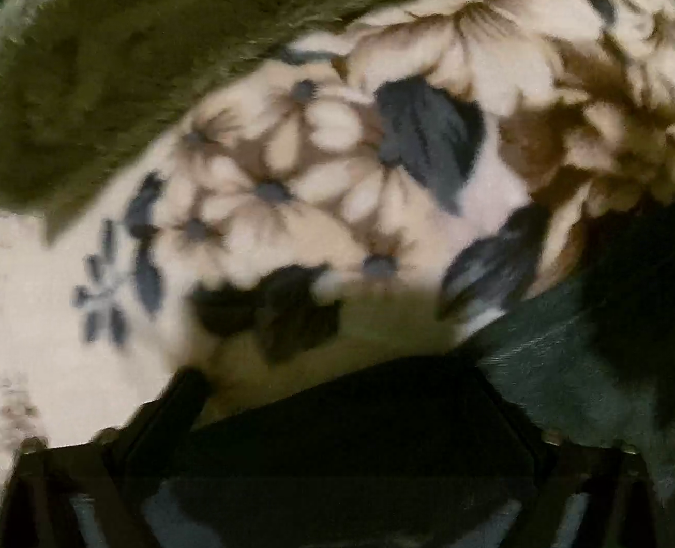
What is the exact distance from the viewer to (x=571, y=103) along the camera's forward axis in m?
0.080

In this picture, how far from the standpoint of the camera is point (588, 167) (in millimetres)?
82

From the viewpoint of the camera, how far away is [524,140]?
0.296 feet

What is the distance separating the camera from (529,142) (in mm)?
89

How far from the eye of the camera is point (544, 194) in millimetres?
92

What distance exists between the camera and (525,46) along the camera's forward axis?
0.254 ft
